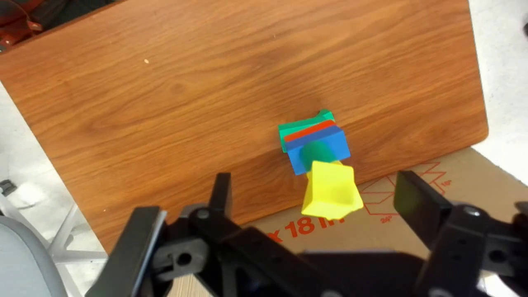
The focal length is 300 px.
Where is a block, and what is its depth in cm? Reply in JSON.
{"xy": [332, 198], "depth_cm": 21.7}
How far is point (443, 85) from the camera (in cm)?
41.0
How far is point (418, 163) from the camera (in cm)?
44.4
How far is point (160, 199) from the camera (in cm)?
44.9
